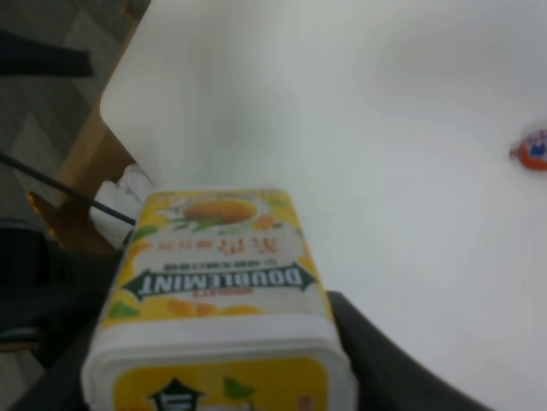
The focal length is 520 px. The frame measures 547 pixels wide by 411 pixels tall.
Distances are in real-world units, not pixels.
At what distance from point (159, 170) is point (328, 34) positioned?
249 millimetres

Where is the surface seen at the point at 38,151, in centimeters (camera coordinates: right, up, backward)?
(-86.0, 23.1, -188.9)

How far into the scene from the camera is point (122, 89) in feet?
2.205

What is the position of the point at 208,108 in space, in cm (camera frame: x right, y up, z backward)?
(-7.7, 11.7, -56.9)

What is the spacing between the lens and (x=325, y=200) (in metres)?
0.459

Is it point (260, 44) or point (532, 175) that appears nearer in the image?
point (532, 175)

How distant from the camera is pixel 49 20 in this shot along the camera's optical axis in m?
1.920

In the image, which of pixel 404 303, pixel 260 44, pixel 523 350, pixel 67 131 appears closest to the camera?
pixel 523 350

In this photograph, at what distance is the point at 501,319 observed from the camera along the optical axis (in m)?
0.361

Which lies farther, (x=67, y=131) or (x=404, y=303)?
(x=67, y=131)

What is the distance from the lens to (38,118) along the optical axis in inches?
75.65

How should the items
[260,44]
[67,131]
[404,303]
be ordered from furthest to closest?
[67,131] > [260,44] > [404,303]

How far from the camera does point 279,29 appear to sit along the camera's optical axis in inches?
20.40

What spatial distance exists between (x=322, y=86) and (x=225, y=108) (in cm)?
12.3

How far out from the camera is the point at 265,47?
0.527m

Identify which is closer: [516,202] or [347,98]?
[516,202]

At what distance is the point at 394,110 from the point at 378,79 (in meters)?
0.033

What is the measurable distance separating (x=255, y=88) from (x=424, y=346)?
29.5 centimetres

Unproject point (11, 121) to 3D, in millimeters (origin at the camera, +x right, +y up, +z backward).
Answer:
(-1035, 370, -2049)

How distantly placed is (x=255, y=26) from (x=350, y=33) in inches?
4.72

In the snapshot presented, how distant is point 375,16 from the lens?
450 millimetres

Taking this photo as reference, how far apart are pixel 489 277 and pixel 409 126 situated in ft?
0.432

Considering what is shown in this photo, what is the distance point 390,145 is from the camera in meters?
0.427
